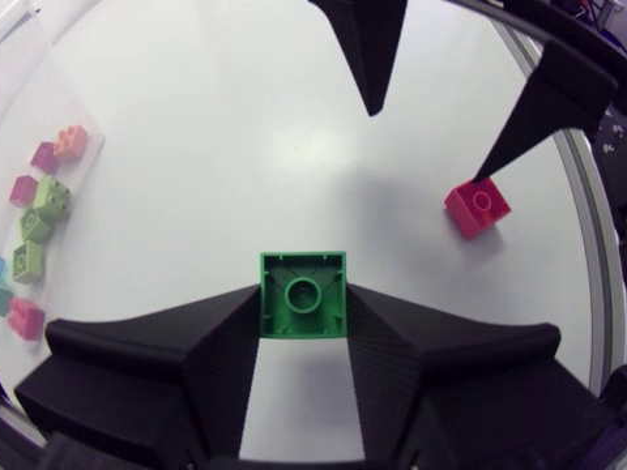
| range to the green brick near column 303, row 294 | 4.1in |
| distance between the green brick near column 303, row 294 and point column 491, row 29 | 15.7in |
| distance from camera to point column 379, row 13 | 4.1in |
